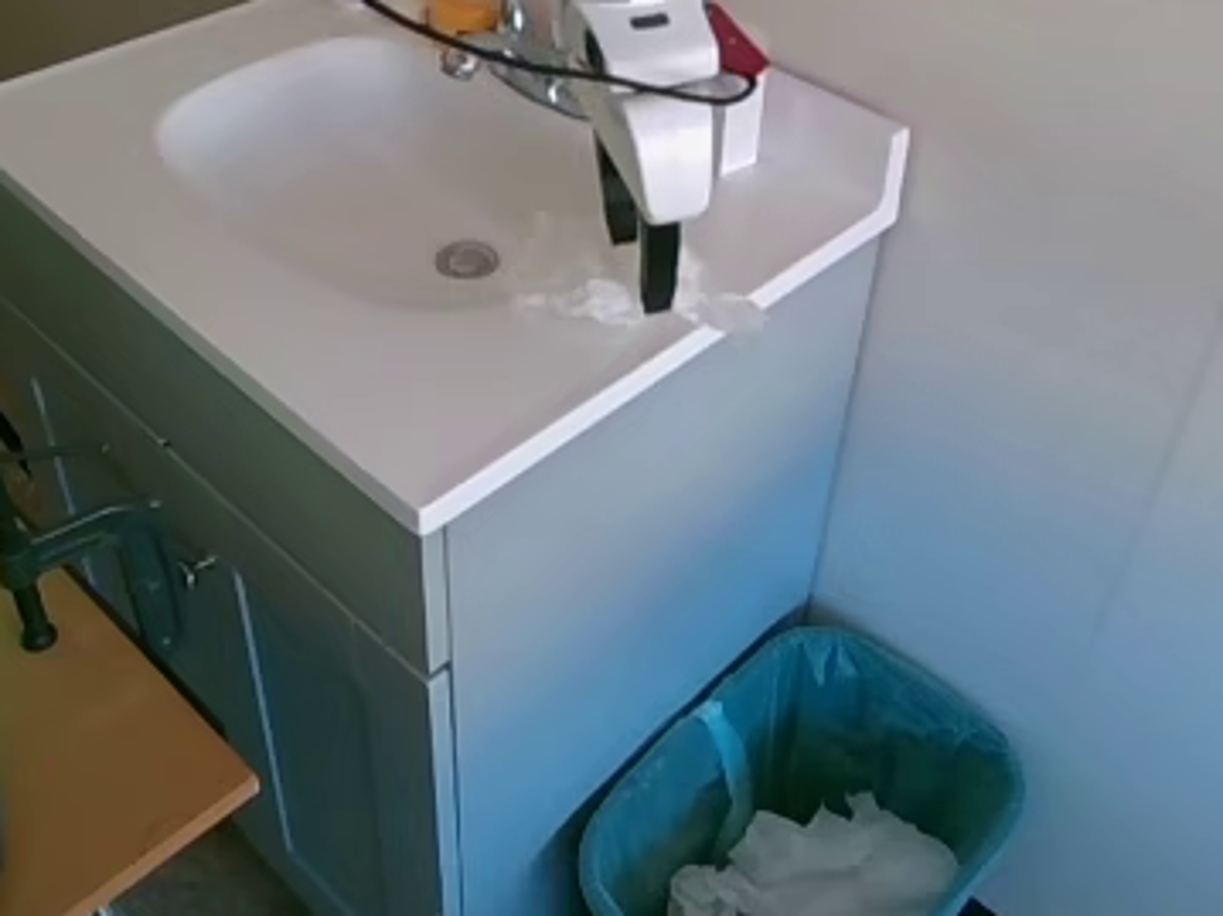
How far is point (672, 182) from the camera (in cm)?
74.6
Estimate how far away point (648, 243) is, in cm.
81.4
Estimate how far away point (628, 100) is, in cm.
73.1
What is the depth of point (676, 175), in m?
0.74
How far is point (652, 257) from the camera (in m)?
0.82
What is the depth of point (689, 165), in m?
0.74
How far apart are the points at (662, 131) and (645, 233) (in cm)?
9.3
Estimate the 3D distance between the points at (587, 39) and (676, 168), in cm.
8.8
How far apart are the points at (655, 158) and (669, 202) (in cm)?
2.9
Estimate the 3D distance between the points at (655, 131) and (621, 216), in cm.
18.8
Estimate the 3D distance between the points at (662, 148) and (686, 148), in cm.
1.4
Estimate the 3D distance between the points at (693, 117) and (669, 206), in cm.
5.2
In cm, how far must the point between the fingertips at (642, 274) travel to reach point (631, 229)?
4.2
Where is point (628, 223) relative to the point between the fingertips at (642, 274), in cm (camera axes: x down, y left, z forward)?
-3.5, 0.9, 2.5
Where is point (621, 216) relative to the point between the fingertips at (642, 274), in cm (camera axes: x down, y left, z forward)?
-3.9, 1.3, 2.1
